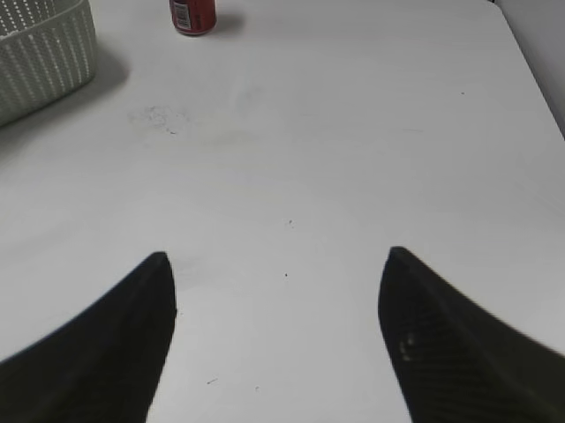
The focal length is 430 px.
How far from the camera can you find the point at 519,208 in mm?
403

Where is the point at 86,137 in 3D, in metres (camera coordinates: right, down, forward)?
(-0.203, -0.060, 0.445)

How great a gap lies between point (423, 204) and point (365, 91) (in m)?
0.166

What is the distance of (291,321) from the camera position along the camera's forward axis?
0.331 metres

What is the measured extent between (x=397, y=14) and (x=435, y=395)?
609 millimetres

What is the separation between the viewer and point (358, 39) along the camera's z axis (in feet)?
1.859

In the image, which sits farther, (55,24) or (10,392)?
(55,24)

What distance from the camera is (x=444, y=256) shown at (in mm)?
370

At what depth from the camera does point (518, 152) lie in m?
0.447

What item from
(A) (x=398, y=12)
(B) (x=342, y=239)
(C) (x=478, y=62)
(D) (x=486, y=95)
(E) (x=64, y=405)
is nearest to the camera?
(E) (x=64, y=405)

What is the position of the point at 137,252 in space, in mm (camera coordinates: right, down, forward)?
(-123, 48, 365)

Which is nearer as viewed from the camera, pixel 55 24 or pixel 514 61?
pixel 55 24

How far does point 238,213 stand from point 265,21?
32.0 centimetres

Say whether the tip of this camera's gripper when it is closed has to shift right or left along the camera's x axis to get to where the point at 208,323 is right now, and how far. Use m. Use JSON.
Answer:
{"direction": "left", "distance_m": 0.056}

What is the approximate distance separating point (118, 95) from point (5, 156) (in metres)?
0.129

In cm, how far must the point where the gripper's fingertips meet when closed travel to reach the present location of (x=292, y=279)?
23.6

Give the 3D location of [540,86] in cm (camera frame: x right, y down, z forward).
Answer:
(32.6, -13.9, 55.7)

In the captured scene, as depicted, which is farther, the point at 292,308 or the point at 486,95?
the point at 486,95

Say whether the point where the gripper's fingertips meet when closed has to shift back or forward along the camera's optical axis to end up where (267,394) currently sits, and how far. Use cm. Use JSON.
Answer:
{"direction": "forward", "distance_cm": 17.8}

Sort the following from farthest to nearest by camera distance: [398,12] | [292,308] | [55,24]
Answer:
[398,12]
[55,24]
[292,308]

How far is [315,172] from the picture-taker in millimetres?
425

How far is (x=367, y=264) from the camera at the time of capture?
0.363m

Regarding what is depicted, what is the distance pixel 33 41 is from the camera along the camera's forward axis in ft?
1.354

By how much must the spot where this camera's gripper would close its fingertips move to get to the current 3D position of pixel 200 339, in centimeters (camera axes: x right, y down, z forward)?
(-6.1, 8.1, 20.0)

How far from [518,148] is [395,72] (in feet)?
0.538

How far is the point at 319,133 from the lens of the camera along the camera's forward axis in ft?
1.501

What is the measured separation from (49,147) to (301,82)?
0.278m
